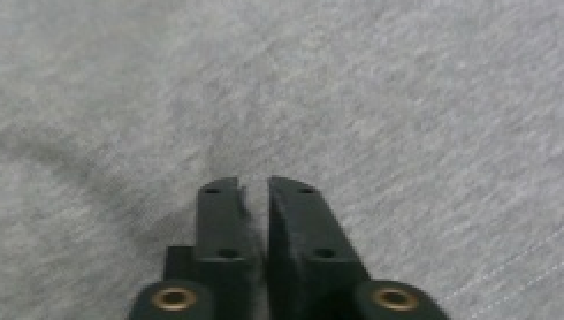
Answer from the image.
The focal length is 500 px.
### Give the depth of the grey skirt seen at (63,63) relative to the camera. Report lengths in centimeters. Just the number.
13.4

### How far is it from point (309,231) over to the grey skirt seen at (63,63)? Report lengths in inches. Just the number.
3.5

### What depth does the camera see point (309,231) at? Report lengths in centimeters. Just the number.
8.6

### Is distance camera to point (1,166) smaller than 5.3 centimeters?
No

